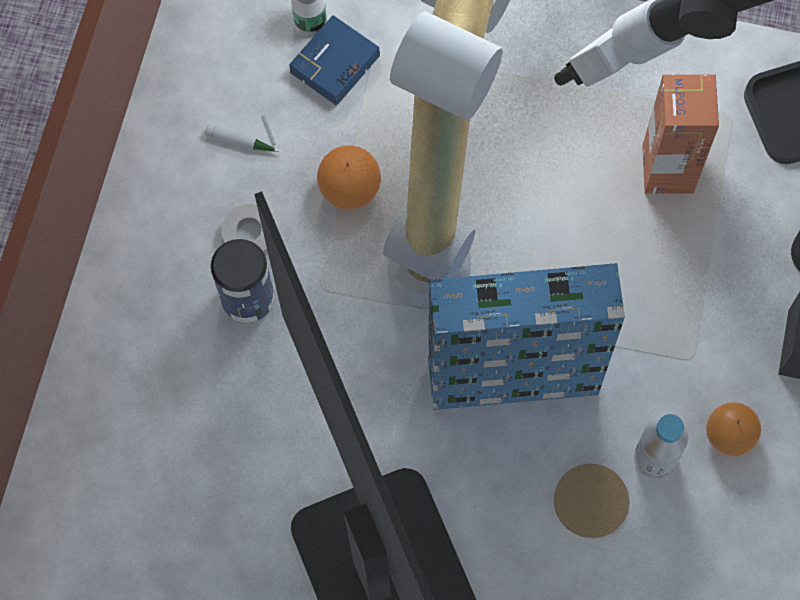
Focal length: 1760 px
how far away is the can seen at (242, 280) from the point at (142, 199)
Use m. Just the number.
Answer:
0.24
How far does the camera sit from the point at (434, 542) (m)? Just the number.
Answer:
2.06
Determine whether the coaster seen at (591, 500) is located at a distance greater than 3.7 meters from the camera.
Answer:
No.
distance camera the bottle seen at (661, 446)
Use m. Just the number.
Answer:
1.99
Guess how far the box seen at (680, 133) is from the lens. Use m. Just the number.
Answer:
2.04
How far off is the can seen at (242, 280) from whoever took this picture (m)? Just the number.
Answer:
2.05
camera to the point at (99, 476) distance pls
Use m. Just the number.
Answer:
2.10
